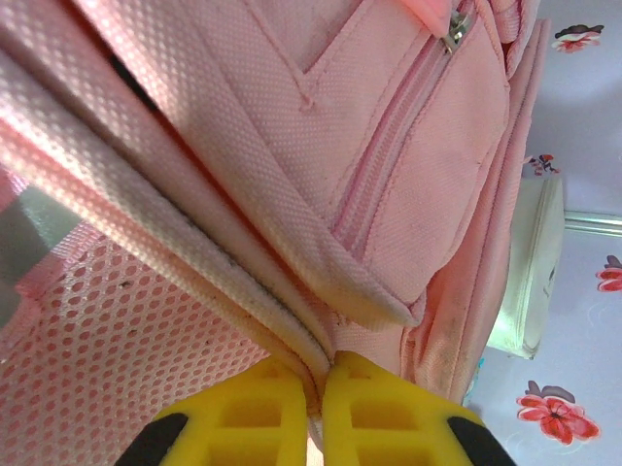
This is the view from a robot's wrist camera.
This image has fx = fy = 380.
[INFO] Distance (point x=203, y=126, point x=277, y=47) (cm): 3.3
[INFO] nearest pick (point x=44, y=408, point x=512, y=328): point x=44, y=408
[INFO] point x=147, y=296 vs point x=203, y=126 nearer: point x=203, y=126
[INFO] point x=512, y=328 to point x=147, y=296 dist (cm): 46.3
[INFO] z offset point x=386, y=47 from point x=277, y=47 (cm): 4.2
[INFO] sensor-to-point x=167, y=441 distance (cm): 5.7
